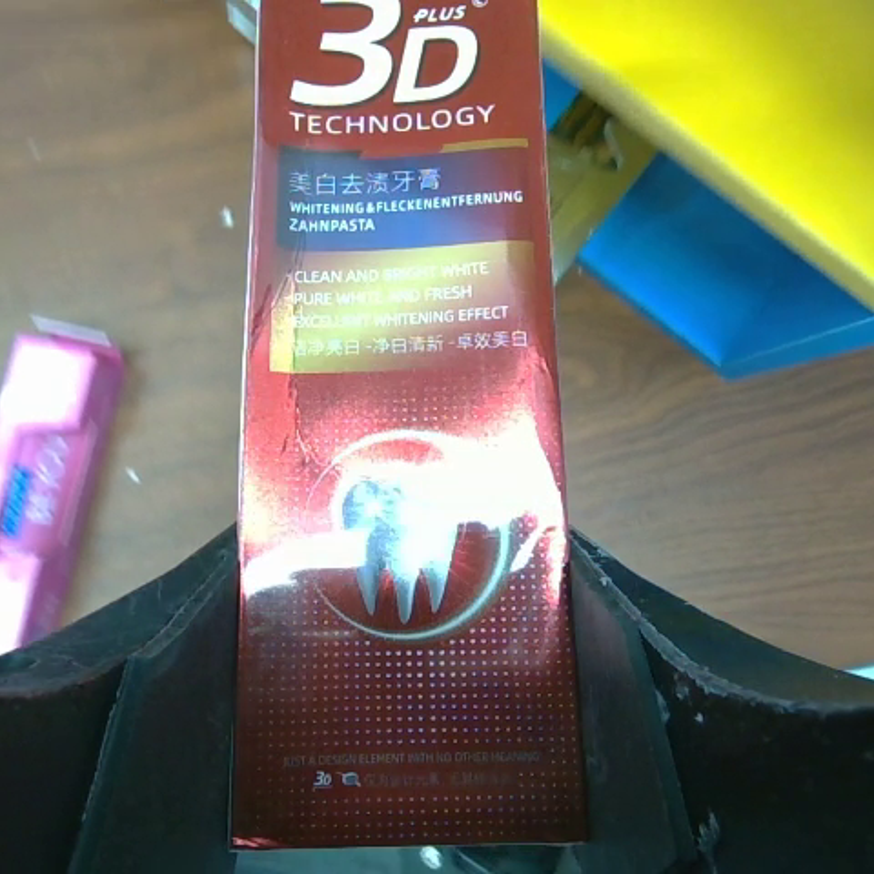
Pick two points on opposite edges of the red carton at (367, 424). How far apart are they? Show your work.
Actual size ≈ 5.2 cm
Opposite edges: (244, 424), (559, 424)
Apparent size = 559 - 244 = 315 px
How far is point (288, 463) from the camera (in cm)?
11.7
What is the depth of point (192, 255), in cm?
36.7
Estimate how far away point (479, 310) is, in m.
0.123
